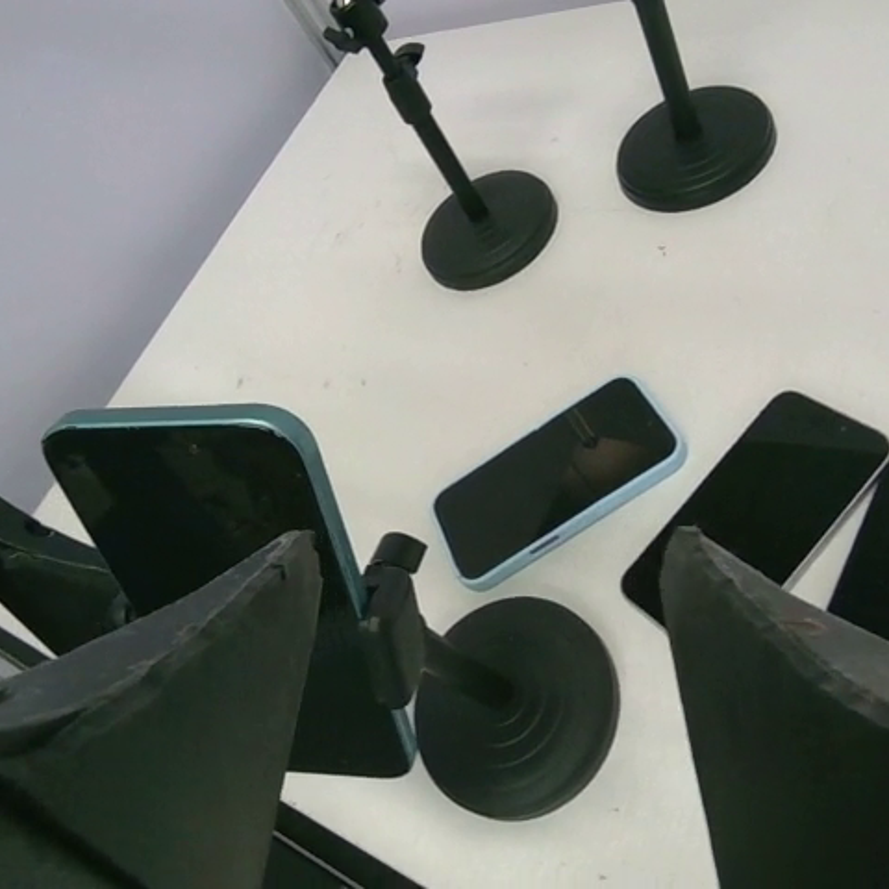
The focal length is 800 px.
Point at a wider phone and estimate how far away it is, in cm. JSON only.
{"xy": [191, 482], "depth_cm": 20.8}
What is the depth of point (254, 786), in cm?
11.5
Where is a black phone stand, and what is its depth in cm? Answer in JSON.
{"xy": [519, 702], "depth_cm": 41.2}
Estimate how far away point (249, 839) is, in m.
0.113
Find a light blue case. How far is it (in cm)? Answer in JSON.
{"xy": [547, 545], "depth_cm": 45.9}
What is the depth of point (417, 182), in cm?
71.9
